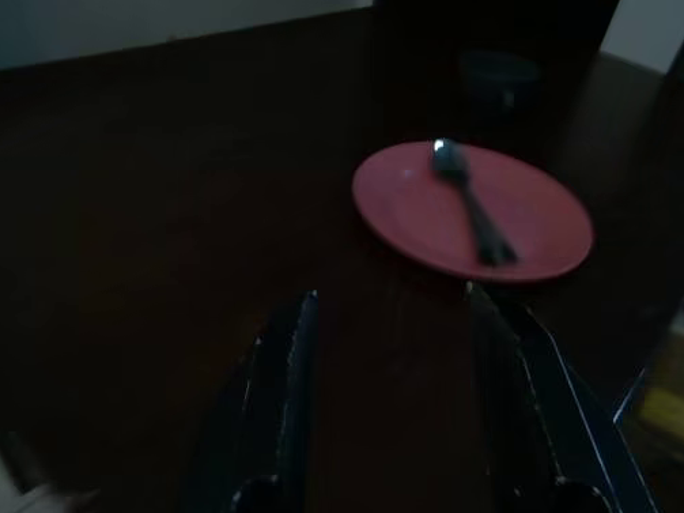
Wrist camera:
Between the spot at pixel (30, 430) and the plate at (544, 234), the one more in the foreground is the spot at pixel (30, 430).
